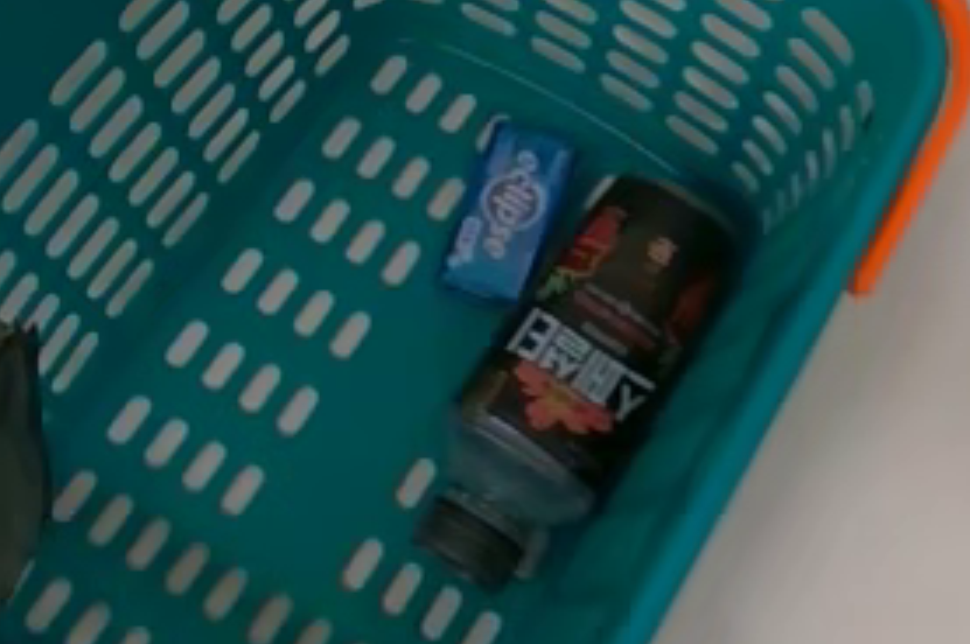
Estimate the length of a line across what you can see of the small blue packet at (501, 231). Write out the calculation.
Real size ≈ 7.5 cm
Edge pixels: (480, 296), (535, 130)
Size in the image = √((535 - 480)² + (296 - 130)²) = 175 px
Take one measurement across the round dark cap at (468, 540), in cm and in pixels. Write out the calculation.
Real size ≈ 3.7 cm
Edge pixels: (429, 514), (513, 571)
Size in the image = √((513 - 429)² + (571 - 514)²) = 102 px
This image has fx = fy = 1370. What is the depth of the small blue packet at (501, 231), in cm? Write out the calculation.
Depth = focal length · real size / size in the image = 1370 · 7.5 / 175 = 58.7 cm
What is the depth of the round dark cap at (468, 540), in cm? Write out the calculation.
Depth = focal length · real size / size in the image = 1370 · 3.7 / 102 = 49.7 cm
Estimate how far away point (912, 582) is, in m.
0.41
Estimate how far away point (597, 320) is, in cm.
50.5
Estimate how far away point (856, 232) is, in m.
0.38
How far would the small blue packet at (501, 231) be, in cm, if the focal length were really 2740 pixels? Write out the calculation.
Depth = focal length · real size / size in the image = 2740 · 7.5 / 175 = 117.4 cm
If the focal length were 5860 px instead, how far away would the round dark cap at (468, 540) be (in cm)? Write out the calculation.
Depth = focal length · real size / size in the image = 5860 · 3.7 / 102 = 212.6 cm
